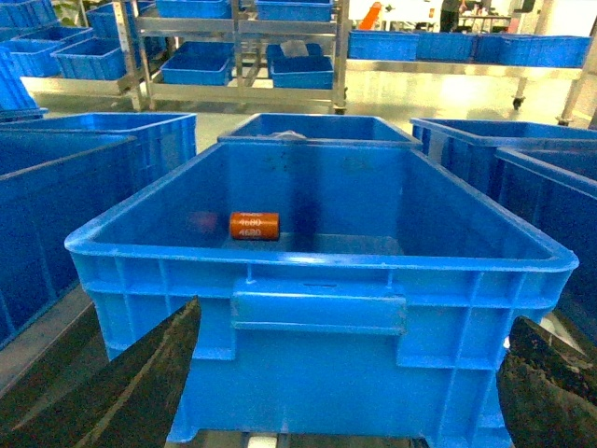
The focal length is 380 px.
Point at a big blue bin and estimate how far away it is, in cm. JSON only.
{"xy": [361, 324], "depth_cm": 22.3}
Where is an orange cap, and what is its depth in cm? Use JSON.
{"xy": [247, 226], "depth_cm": 60.7}
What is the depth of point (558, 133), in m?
0.895
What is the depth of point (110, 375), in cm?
7.1
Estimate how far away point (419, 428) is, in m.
0.276
